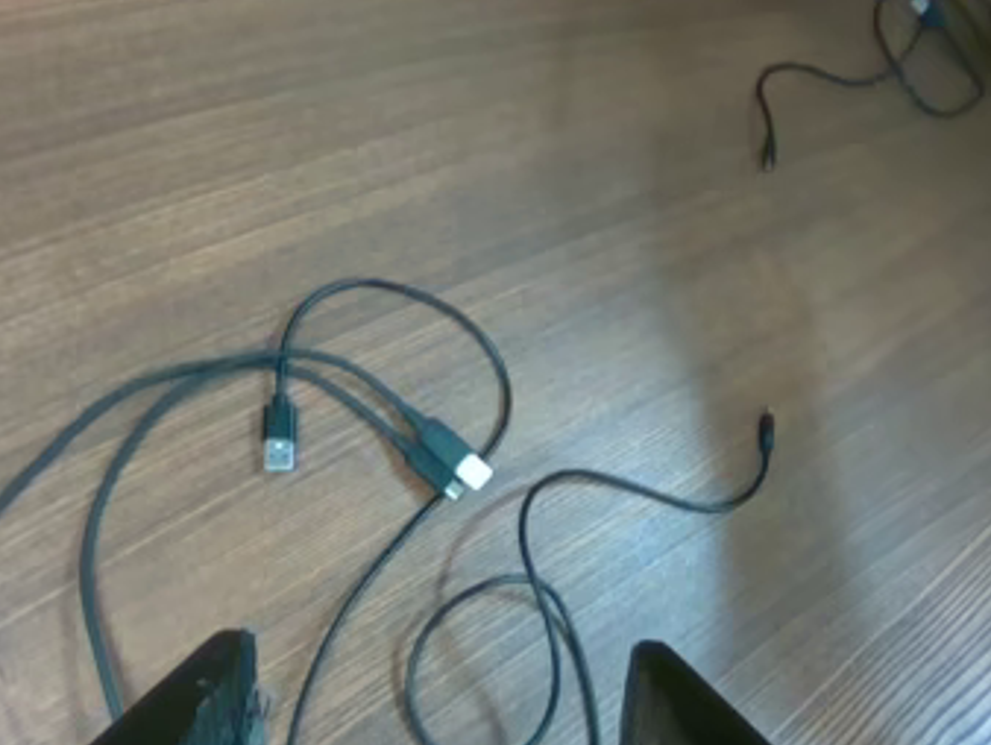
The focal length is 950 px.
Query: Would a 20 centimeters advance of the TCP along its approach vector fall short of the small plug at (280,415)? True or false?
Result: true
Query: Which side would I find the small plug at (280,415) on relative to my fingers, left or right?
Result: left
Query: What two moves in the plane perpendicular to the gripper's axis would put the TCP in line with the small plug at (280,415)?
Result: left by 7.7 centimeters and down by 14.1 centimeters
